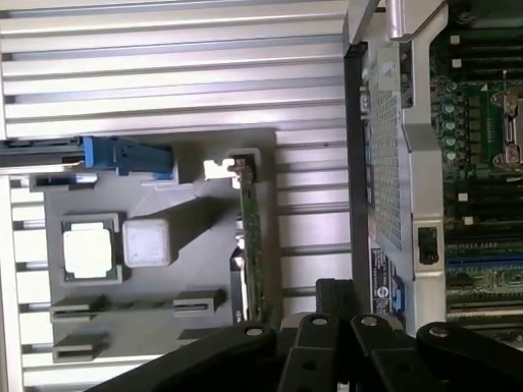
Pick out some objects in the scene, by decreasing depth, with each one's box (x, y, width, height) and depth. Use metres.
1. grey plastic board: [45, 129, 236, 227], 0.375 m
2. blue plastic part: [82, 136, 91, 43], 0.249 m
3. white square block: [123, 219, 52, 49], 0.235 m

